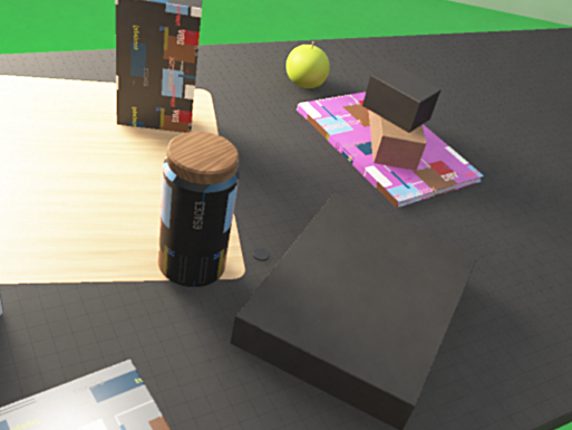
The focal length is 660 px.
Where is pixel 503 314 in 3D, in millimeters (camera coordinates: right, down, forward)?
(247, 112, 726)

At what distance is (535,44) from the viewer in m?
1.349

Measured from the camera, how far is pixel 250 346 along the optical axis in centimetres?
61.9

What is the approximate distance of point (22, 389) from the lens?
0.558 meters

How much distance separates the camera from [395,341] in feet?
2.011

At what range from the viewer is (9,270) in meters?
0.655

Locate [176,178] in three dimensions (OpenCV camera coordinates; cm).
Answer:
(-9.7, -3.2, 59.5)

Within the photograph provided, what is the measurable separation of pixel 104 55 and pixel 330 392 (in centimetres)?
64.2

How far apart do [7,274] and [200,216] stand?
204 millimetres

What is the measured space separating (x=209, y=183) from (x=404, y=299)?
23.0cm

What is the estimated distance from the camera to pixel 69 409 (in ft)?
1.210

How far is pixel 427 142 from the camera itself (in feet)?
3.147

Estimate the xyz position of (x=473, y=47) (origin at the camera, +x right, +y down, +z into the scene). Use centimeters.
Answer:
(36.3, -32.3, 127.6)

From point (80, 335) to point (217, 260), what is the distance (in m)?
0.147

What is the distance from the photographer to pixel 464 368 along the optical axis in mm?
656

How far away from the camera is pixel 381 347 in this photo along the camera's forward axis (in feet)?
1.981
